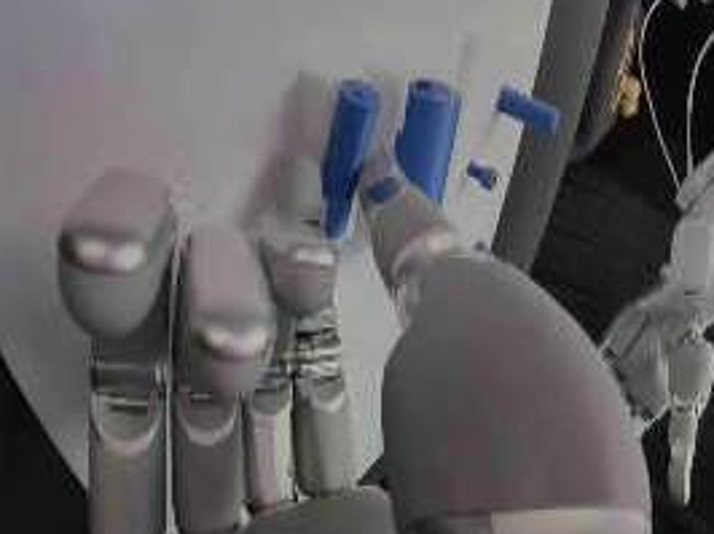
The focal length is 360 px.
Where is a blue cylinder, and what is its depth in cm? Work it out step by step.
Location: (428, 138)
Edge pixels: (400, 134), (453, 145)
Size in pixels = sqrt((453 - 400)^2 + (145 - 134)^2) = 54 px
Actual size ≈ 2.1 cm
Depth = focal length * actual size / size in pixels = 360 * 2.1 / 54 = 14.0 cm
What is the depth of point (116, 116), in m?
0.076
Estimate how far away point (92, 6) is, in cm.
6.1
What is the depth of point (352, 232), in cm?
17.1
